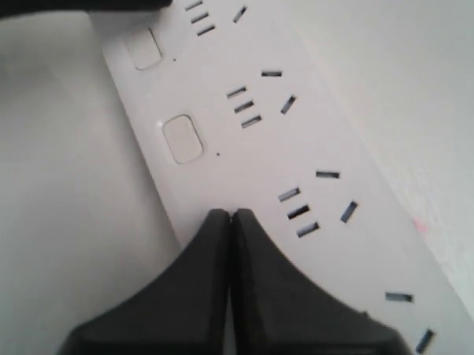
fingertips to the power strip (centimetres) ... 4.8
